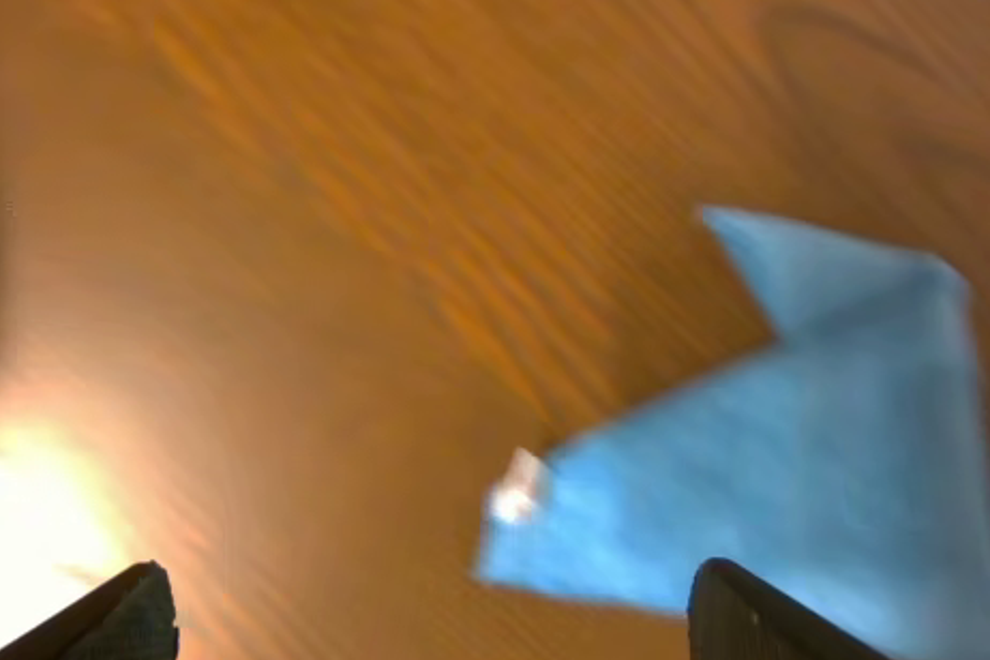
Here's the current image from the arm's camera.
For the blue cloth seen at 802,468, the stationary target, which direction must the small white tag be moved horizontally in the image?
right
Is the gripper's fingertip position past the small white tag after moving 30 centimetres forward? True or false?
true
